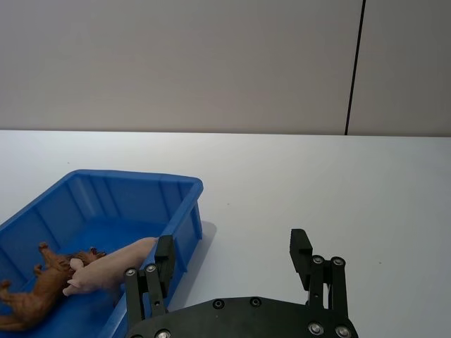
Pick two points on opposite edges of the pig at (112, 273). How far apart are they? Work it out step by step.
Physical size ≈ 3.3 cm
Endpoints: (107, 255), (117, 290)
Size in pixels = √((117 − 107)² + (290 − 255)²) = 36 px
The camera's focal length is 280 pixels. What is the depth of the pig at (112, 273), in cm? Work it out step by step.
Distance from the camera = focal length × physical size / size in pixels = 280 × 3.3 / 36 = 25.7 cm
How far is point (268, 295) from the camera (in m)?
0.259
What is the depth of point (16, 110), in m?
0.658
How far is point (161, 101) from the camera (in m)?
0.559
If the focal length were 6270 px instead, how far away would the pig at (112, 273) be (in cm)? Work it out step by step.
Distance from the camera = focal length × physical size / size in pixels = 6270 × 3.3 / 36 = 574.8 cm
